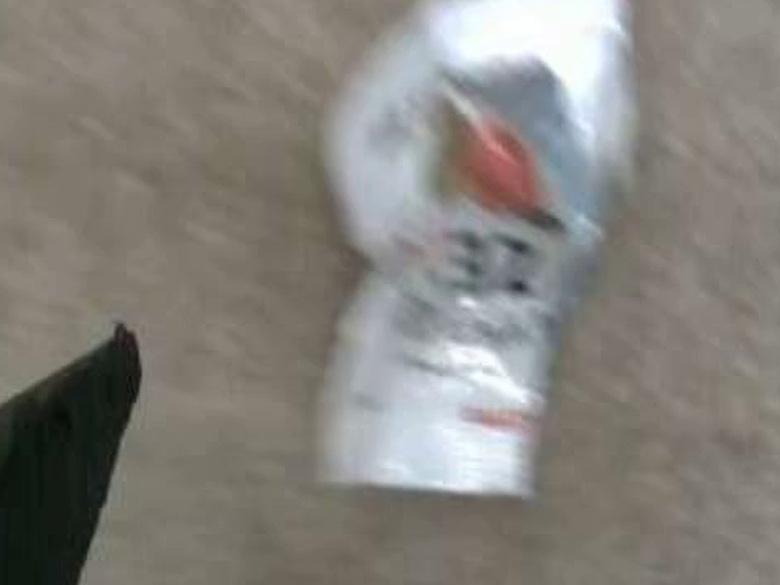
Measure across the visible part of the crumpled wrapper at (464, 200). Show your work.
Physical size ≈ 6.4 cm
Edge pixels: (334, 198), (614, 204)
Size in pixels = √((614 - 334)² + (204 - 198)²) = 280 px
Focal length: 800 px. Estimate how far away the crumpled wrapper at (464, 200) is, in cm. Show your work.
Depth = focal length × physical size / size in pixels = 800 × 6.4 / 280 = 18.3 cm
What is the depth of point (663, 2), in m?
0.18
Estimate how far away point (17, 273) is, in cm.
19.9
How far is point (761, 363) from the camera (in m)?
0.18
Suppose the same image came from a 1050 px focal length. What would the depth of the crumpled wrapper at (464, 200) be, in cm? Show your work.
Depth = focal length × physical size / size in pixels = 1050 × 6.4 / 280 = 24.0 cm
